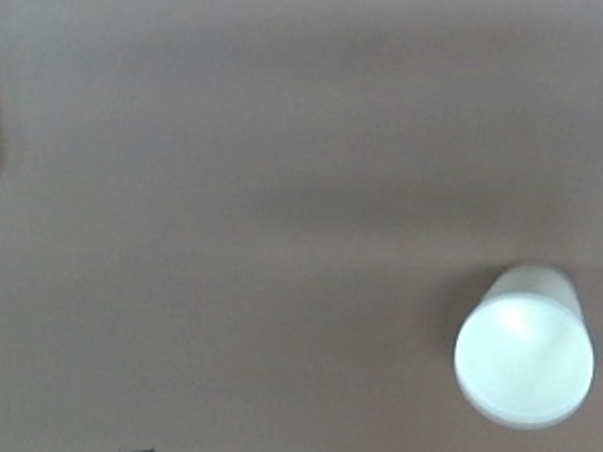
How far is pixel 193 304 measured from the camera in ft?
1.94

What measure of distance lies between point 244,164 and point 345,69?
0.10 m

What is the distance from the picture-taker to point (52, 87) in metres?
0.58

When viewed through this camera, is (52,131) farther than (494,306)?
Yes

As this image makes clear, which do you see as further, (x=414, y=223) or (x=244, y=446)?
(x=244, y=446)

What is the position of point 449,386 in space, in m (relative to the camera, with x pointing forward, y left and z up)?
(0.543, -0.101, -0.110)

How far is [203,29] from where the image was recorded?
52.6cm

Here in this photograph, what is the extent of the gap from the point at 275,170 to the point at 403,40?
4.84 inches

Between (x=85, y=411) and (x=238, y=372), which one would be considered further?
(x=85, y=411)

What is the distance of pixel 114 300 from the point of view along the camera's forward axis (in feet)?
2.01

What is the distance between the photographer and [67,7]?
0.56m

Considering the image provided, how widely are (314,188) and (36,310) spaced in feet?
0.80

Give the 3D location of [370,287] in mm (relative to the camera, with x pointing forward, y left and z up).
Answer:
(540, -47, -41)

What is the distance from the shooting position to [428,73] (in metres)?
0.48

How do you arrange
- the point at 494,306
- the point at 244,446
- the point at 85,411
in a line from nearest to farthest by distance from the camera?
the point at 494,306 → the point at 244,446 → the point at 85,411

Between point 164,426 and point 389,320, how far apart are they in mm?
200

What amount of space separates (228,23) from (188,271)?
6.92 inches

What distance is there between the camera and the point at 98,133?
57.6 cm

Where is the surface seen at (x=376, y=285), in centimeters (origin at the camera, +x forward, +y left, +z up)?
(53.9, -5.1, -4.0)

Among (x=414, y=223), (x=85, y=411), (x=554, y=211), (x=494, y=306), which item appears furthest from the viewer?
(x=85, y=411)

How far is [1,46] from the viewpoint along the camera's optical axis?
1.905 ft

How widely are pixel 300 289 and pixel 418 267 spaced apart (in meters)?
0.09

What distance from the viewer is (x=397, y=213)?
0.52m
